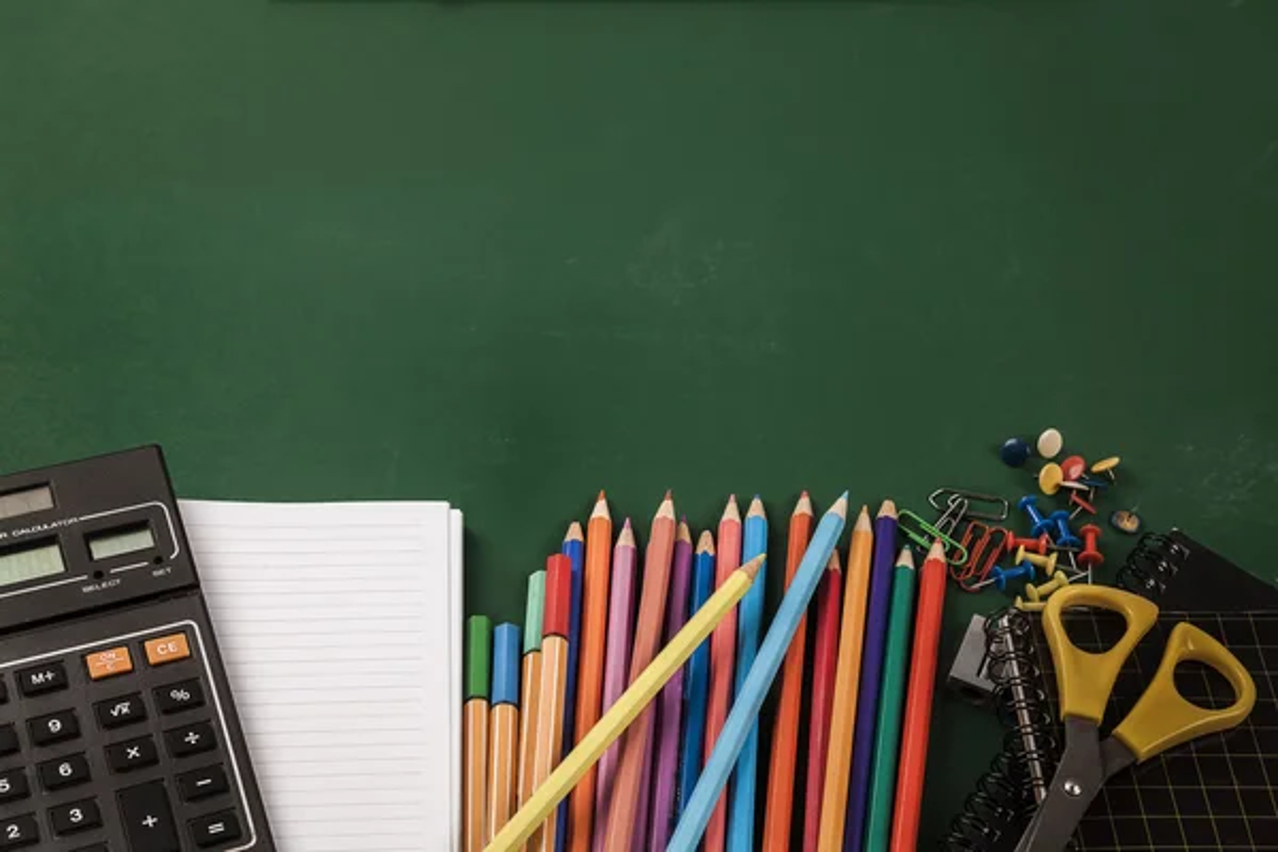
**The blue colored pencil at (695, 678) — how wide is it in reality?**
0.008 m.

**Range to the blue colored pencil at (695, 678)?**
0.745 m.

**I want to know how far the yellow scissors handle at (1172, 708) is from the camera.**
0.725 m.

